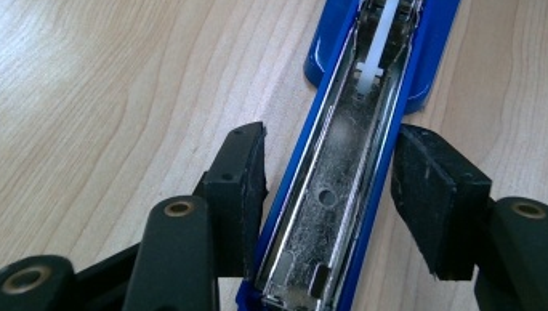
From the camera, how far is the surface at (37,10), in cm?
I'd say 15.7 cm.

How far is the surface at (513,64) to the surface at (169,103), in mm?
That's roughly 142 mm.

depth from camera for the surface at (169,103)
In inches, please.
Estimated at 5.5 in.

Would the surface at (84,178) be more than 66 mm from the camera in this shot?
yes

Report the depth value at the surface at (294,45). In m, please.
Roughly 0.145 m.

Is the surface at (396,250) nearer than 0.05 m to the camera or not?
no

